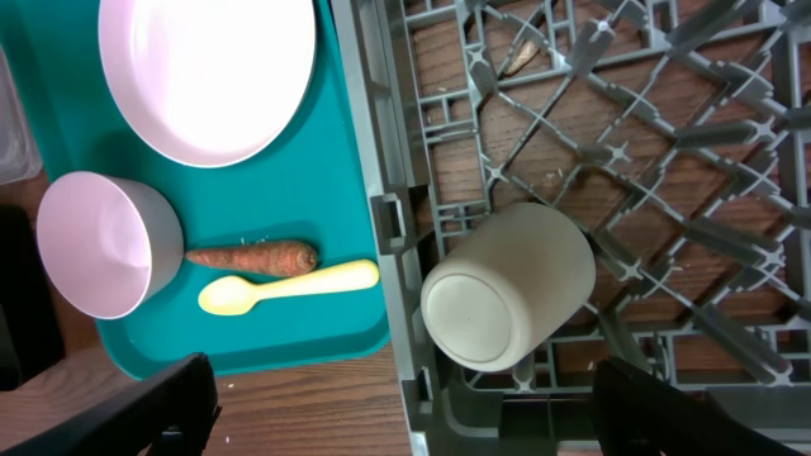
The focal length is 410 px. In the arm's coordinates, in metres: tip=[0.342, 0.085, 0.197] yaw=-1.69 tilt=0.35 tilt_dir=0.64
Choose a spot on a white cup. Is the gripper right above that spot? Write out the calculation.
White cup: at (508, 286)
Spot straight below the gripper: (453, 270)
Gap right in the image ≈ 0.025 m
Gap up in the image ≈ -0.004 m
Image right, in the arm's axes = (cos(yaw), sin(yaw)) = (cos(-1.69), sin(-1.69)) = (-0.119, -0.993)
Image up, in the arm's axes = (-sin(yaw), cos(yaw)) = (0.993, -0.119)
Move = gap right × image right + gap up × image up = 0.025 × (-0.119, -0.993) + (-0.004) × (0.993, -0.119) = (-0.007, -0.024) m
Goal = tip + move = (0.342, 0.085) + (-0.007, -0.024) = (0.335, 0.061) m
Distance to move = √((-0.007)² + (-0.024)²) = 0.025 m
Lined up (within 0.02 m)? 0.025 ≥ 0.02, so no
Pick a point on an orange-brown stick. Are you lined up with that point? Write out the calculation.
Orange-brown stick: at (285, 259)
Spot straight below the gripper: (453, 270)
Gap right in the image ≈ -0.135 m
Gap up in the image ≈ -0.026 m, ignoring height (the point only appears above the landing spot because of the viewpoint)
Image right, in the arm's axes = (cos(yaw), sin(yaw)) = (cos(-1.69), sin(-1.69)) = (-0.119, -0.993)
Image up, in the arm's axes = (-sin(yaw), cos(yaw)) = (0.993, -0.119)
Move = gap right × image right + gap up × image up = -0.135 × (-0.119, -0.993) + (-0.026) × (0.993, -0.119) = (-0.010, 0.137) m
Goal = tip + move = (0.342, 0.085) + (-0.010, 0.137) = (0.332, 0.222) m
Distance to move = √((-0.010)² + 0.137²) = 0.137 m
Lined up (within 0.02 m)? 0.137 ≥ 0.02, so no
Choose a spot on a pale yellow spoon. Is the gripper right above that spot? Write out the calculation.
Pale yellow spoon: at (232, 295)
Spot straight below the gripper: (453, 270)
Gap right in the image ≈ -0.192 m
Gap up in the image ≈ -0.064 m
Image right, in the arm's axes = (cos(yaw), sin(yaw)) = (cos(-1.69), sin(-1.69)) = (-0.119, -0.993)
Image up, in the arm's axes = (-sin(yaw), cos(yaw)) = (0.993, -0.119)
Move = gap right × image right + gap up × image up = -0.192 × (-0.119, -0.993) + (-0.064) × (0.993, -0.119) = (-0.041, 0.198) m
Goal = tip + move = (0.342, 0.085) + (-0.041, 0.198) = (0.301, 0.283) m
Distance to move = √((-0.041)² + 0.198²) = 0.202 m
Lined up (within 0.02 m)? 0.202 ≥ 0.02, so no
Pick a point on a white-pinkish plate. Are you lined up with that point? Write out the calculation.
White-pinkish plate: at (207, 58)
Spot straight below the gripper: (453, 270)
Gap right in the image ≈ -0.210 m
Gap up in the image ≈ 0.123 m
Image right, in the arm's axes = (cos(yaw), sin(yaw)) = (cos(-1.69), sin(-1.69)) = (-0.119, -0.993)
Image up, in the arm's axes = (-sin(yaw), cos(yaw)) = (0.993, -0.119)
Move = gap right × image right + gap up × image up = -0.210 × (-0.119, -0.993) + 0.123 × (0.993, -0.119) = (0.147, 0.194) m
Goal = tip + move = (0.342, 0.085) + (0.147, 0.194) = (0.489, 0.279) m
Distance to move = √(0.147² + 0.194²) = 0.243 m
Lined up (within 0.02 m)? 0.243 ≥ 0.02, so no
